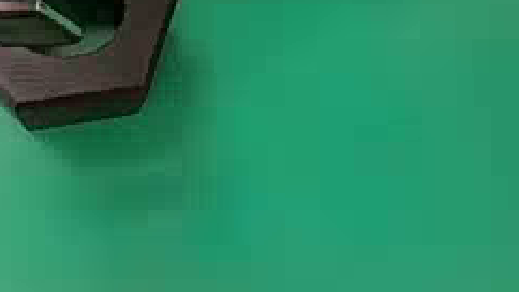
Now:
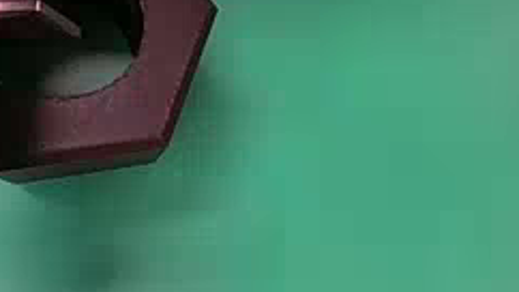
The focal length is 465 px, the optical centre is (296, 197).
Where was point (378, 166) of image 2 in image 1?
[320, 118]
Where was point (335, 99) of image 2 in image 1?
[280, 63]
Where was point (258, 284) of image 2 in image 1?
[223, 219]
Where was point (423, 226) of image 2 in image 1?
[361, 167]
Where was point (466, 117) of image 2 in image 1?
[394, 73]
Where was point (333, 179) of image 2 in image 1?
[282, 130]
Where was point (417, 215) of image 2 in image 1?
[355, 158]
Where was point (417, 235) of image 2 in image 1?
[356, 174]
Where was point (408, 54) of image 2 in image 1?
[342, 22]
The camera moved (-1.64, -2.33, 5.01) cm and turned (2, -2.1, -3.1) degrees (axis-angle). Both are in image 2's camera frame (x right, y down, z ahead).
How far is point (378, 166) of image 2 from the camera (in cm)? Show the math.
Same point in image 1: (320, 118)
Lens distortion: small
Without the rotation = (320, 118) rotated by (-2, 2.1, 3.1) degrees = (341, 136)
Shift in x = 341 - 378 = -37 px
Pixels from centre = 341 - 296 = 45 px
Depth = (focal length * move right - pixels from centre * move ahead) / shift = (465 * (-1.64) - 45 * 5.01) / (-37) = (-762.6 - 225.45) / (-37) = -988.05 / (-37) = 26.7 cm
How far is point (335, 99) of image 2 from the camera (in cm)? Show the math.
Same point in image 1: (280, 63)
Lens distortion: small
Without the rotation = (280, 63) rotated by (-2, 2.1, 3.1) degrees = (304, 80)
Shift in x = 304 - 335 = -31 px
Pixels from centre = 304 - 296 = 8 px
Depth = (focal length * move right - pixels from centre * move ahead) / shift = (465 * (-1.64) - 8 * 5.01) / (-31) = (-762.6 - 40.08) / (-31) = -802.68 / (-31) = 25.9 cm
